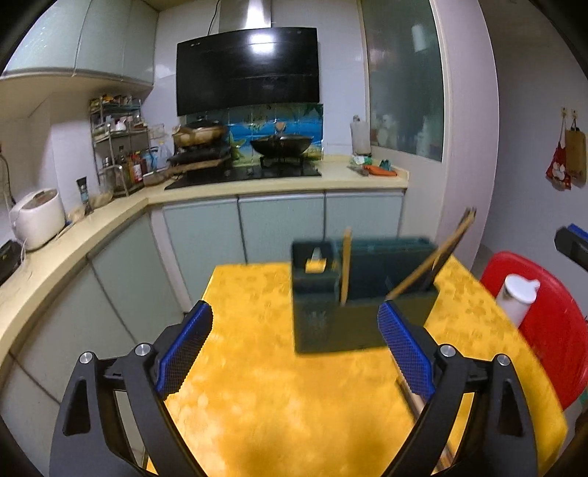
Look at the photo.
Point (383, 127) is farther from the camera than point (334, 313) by 82.2 centimeters.
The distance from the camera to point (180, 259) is 102.8 centimeters.
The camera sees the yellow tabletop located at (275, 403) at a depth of 24.9 centimeters.
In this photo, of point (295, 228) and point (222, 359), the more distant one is point (295, 228).
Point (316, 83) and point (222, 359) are 134.2 centimeters apart.
